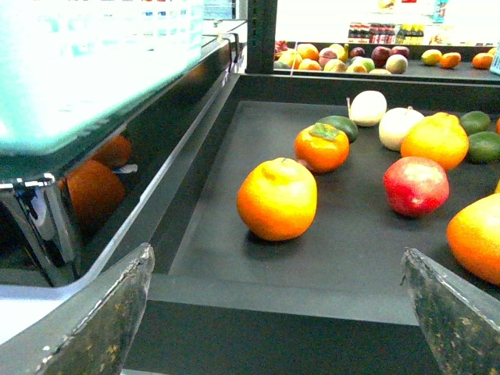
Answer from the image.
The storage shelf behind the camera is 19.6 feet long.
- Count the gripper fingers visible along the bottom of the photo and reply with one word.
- Two
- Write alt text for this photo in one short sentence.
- A gripper reaches toward assorted fruit spread across a dark display tray in what looks like a store.
- how far in front of the tool tip is the red fruit at (416, 185), along the approach
Reply in plain English.
- The fingertips would come level with the red fruit at (416, 185) after a forward move of 25.6 centimetres.
- The red fruit at (416, 185), relative to the gripper: left side or right side? Reply in plain English.
- The red fruit at (416, 185) lies to the gripper's right.
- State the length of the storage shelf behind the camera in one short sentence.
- The storage shelf behind the camera is 19.6 feet long.
- Is the persimmon at (320, 148) further left than the gripper is?
- no
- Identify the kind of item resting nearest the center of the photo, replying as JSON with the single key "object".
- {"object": "orange fruit"}
